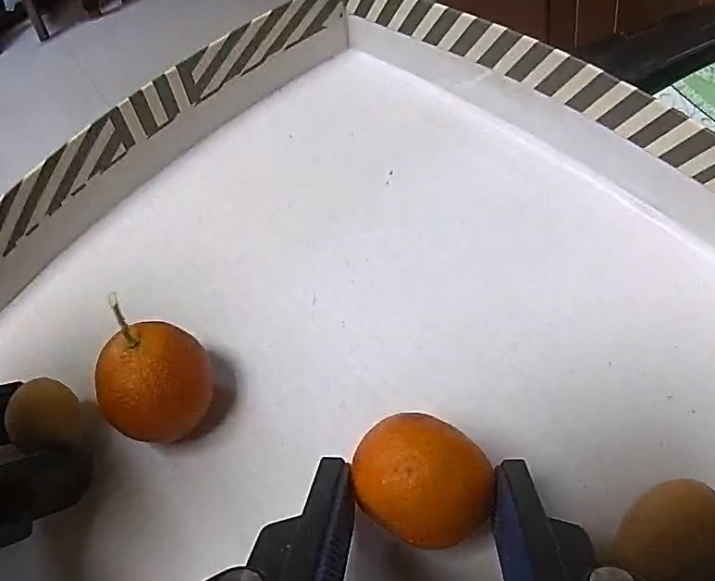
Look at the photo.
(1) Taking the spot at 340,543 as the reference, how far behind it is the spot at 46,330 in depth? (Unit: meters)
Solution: 0.077 metres.
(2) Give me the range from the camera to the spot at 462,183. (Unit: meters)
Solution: 0.184 metres.
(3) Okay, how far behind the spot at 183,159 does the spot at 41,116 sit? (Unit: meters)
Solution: 1.869 metres.
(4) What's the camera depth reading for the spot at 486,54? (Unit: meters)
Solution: 0.186 metres.
